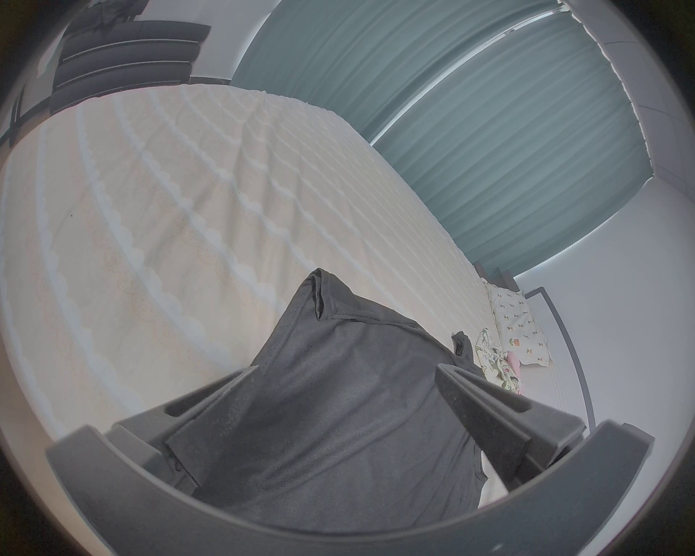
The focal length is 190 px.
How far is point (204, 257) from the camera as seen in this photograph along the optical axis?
157 millimetres

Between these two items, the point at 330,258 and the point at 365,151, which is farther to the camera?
the point at 365,151

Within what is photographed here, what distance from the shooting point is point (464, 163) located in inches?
44.42

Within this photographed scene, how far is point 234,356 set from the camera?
139 millimetres

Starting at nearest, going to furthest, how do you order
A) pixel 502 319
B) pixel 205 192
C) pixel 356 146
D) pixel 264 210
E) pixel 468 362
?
pixel 205 192, pixel 264 210, pixel 468 362, pixel 356 146, pixel 502 319

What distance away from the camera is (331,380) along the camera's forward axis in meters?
0.18

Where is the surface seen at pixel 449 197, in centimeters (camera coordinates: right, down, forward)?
(81.9, -64.9, 132.5)

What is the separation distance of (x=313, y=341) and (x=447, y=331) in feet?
1.27

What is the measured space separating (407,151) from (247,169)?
4.582 feet

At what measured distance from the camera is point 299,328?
0.614 ft

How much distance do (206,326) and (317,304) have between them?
0.12 metres

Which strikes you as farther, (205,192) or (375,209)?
(375,209)

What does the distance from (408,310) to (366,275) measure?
119 millimetres

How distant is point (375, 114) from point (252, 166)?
4.557 ft

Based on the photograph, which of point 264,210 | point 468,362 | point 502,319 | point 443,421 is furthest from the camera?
point 502,319

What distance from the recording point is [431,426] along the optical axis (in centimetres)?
24.0

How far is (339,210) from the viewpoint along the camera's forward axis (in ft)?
1.19

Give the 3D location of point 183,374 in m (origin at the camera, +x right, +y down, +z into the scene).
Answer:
(-0.126, 0.074, 0.106)

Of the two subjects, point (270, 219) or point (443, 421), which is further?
point (443, 421)

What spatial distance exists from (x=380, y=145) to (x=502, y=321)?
5.031 feet

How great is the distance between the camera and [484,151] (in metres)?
1.02

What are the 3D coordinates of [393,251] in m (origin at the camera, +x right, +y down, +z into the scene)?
(0.110, -0.064, 0.435)

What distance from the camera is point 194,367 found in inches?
4.48
